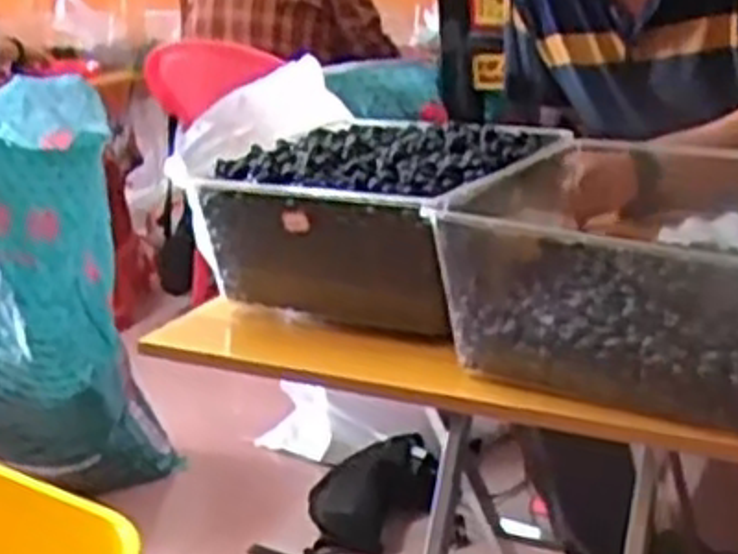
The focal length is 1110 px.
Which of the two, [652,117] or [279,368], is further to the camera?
[652,117]

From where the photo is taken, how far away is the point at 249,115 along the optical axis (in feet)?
5.562

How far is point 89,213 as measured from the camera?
5.346 feet

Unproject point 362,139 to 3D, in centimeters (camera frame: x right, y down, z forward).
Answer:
(-0.7, -14.0, 113.8)

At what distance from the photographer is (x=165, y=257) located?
266.9cm

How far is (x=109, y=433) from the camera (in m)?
1.769

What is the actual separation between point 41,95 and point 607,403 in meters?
1.166

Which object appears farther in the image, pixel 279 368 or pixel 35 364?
pixel 35 364

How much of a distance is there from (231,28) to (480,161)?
129.2 cm

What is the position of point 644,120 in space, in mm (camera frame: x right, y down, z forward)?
(394, -223, 1581)

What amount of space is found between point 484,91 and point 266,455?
769 millimetres

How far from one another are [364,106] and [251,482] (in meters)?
0.675

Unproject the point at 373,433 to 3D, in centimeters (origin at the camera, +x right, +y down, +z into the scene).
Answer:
(0.8, 25.6, 183.4)

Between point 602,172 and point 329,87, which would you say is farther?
point 329,87

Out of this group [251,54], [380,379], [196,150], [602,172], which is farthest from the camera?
[251,54]

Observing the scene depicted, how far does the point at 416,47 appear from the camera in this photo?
2692mm

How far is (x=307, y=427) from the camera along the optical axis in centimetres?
189.4

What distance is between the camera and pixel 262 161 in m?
1.063

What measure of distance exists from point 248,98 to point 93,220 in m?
0.297

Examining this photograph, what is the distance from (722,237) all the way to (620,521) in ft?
1.342

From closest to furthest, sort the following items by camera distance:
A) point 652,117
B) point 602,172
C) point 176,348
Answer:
point 176,348 < point 602,172 < point 652,117

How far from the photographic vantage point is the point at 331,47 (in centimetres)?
230.8

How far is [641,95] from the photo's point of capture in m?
1.551
